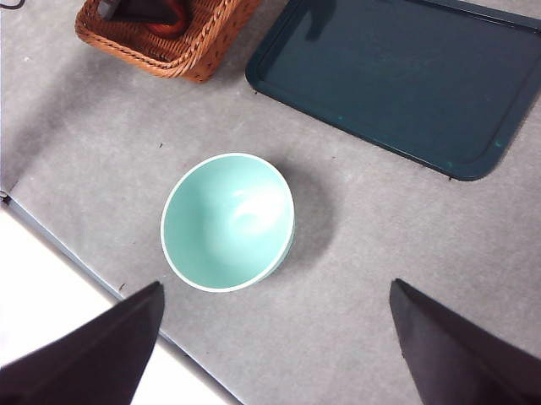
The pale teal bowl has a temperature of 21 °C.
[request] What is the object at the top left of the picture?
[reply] It is a brown woven basket with something dark and red inside it.
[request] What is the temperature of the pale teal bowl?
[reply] The pale teal bowl is at 21 °C.
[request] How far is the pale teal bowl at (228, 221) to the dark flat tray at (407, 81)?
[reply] 217 millimeters
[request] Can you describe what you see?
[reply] I see a grey speckled surface holding a pale teal bowl, a dark flat tray and part of a brown woven basket, with two dark gripper fingers at the bottom of the view.
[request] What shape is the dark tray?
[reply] The dark tray is a rectangle with rounded corners.
